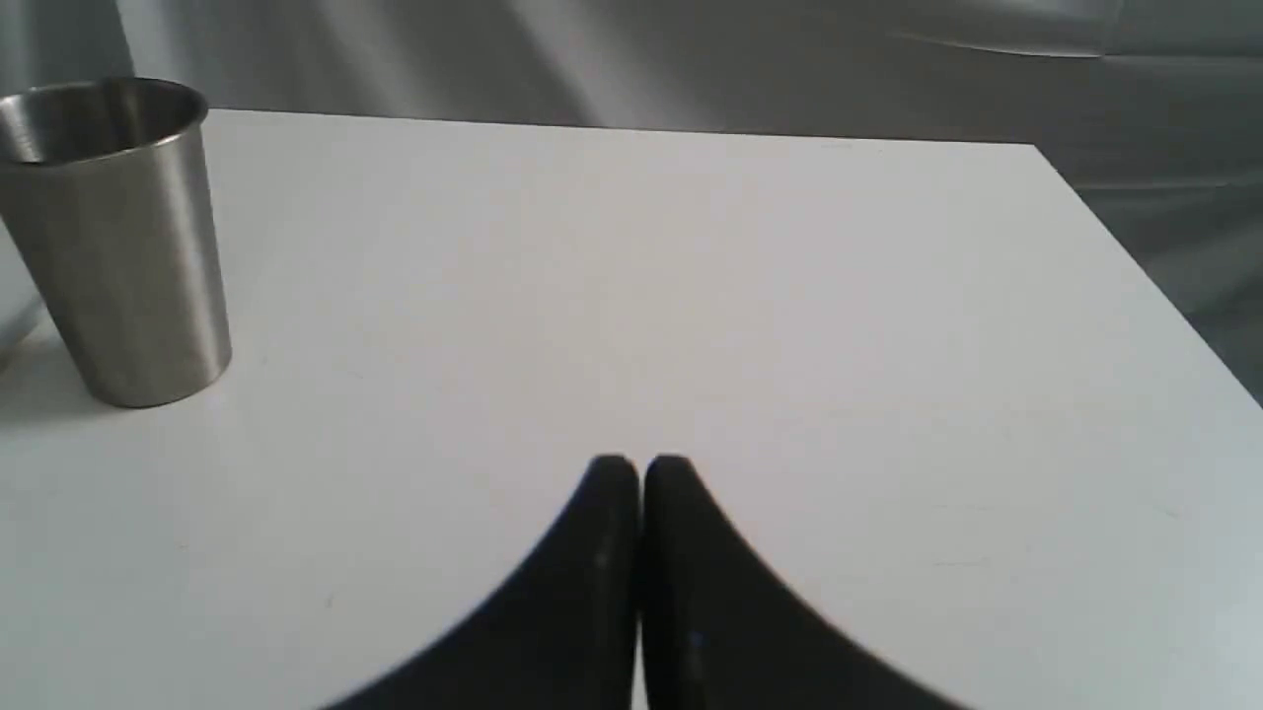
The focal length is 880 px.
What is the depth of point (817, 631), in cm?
7.6
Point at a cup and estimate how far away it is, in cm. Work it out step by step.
Position in the image: (116, 237)
Edge pixels: (96, 81), (128, 407)
Size in the image = sqrt((128 - 96)^2 + (407 - 81)^2) = 328 px
Actual size: about 14.1 cm
Distance from the camera = focal length * actual size / size in the image = 880 * 14.1 / 328 = 37.8 cm
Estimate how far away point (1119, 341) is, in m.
0.499
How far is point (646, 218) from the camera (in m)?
0.576
